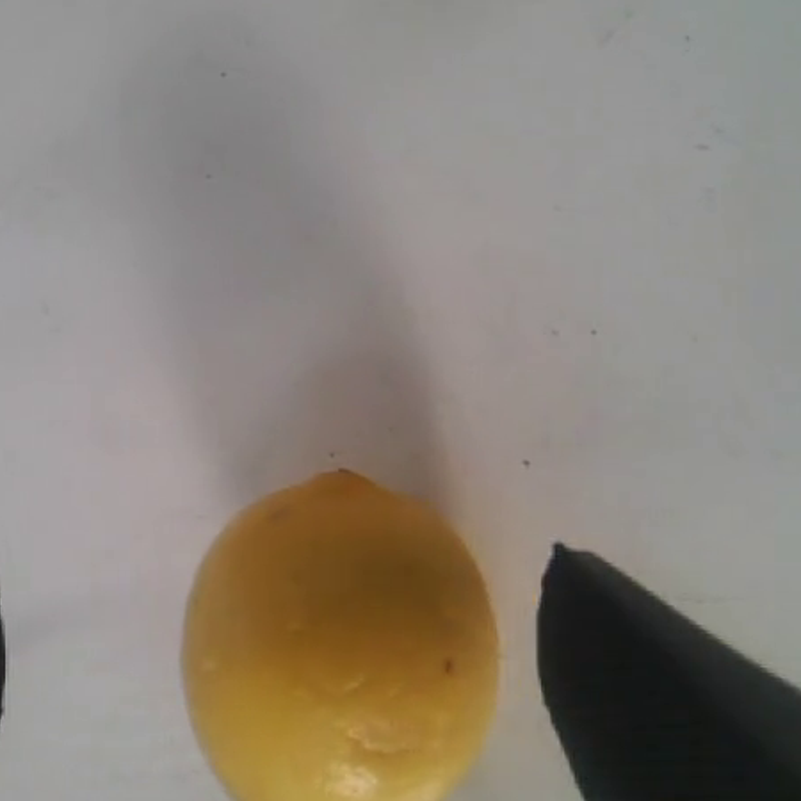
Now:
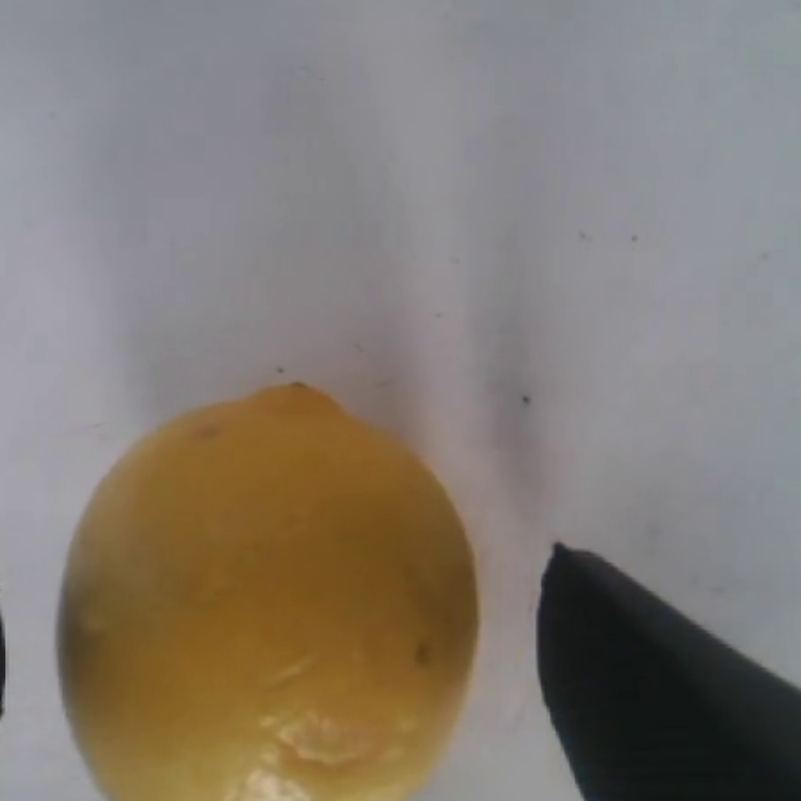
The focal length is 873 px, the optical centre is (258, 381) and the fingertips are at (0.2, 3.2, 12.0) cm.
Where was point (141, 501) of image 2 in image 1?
[232, 570]
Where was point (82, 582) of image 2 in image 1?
[197, 635]
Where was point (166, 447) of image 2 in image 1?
[246, 530]
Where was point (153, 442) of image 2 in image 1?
[238, 526]
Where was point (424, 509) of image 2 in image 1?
[445, 560]
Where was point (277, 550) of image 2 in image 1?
[329, 597]
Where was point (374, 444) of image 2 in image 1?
[398, 514]
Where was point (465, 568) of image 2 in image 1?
[481, 603]
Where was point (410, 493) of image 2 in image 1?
[434, 548]
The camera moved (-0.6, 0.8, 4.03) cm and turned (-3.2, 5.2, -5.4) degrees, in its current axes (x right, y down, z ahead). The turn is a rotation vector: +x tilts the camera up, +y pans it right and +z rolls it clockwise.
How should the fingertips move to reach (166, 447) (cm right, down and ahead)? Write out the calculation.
Same point in image 1: (246, 530)
Lens distortion: small
Corrected for the turn = (246, 530) rotated by (3.2, -5.2, 5.4) degrees = (155, 476)
Parallax in y = 476 − 447 = 29 px
Pixels from centre = 476 − 381 = 95 px
Depth = (focal length × move down − pixels from centre × move ahead) / parallax = (873 × 0.8 − 95 × 4.03) / 29 = (698.4 − 382.85) / 29 = 315.55 / 29 = 10.9 cm
Right of the camera = (x − centre x) × depth / focal length = (166 − 258) × 10.9 / 873 = -1.1 cm
Down from the camera = (y − centre y) × depth / focal length = (447 − 381) × 10.9 / 873 = 0.8 cm
From the fingertips = (right, down, depth) − fingertips = (-1.1, 0.8, 10.9) − (0.2, 3.2, 12.0) = (-1.3, -2.4, -1.1) cm
Would closing now pinch that exact spot? no
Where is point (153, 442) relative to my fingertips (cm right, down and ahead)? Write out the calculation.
Same point in image 1: (238, 526)
Lens distortion: small
Corrected for the turn = (238, 526) rotated by (3.2, -5.2, 5.4) degrees = (148, 471)
Parallax in y = 471 − 442 = 29 px
Pixels from centre = 471 − 381 = 90 px
Depth = (focal length × move down − pixels from centre × move ahead) / parallax = (873 × 0.8 − 90 × 4.03) / 29 = (698.4 − 362.7) / 29 = 335.7 / 29 = 11.6 cm
Right of the camera = (x − centre x) × depth / focal length = (153 − 258) × 11.6 / 873 = -1.4 cm
Down from the camera = (y − centre y) × depth / focal length = (442 − 381) × 11.6 / 873 = 0.8 cm
From the fingertips = (right, down, depth) − fingertips = (-1.4, 0.8, 11.6) − (0.2, 3.2, 12.0) = (-1.6, -2.4, -0.4) cm
Would closing now pinch that exact spot? no
